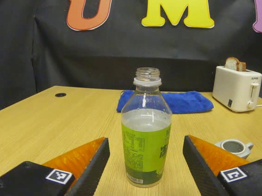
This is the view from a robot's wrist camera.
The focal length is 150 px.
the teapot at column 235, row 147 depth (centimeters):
19.0
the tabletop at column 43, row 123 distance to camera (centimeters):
32.8
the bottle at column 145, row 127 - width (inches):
2.0
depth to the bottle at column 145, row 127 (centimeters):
13.8
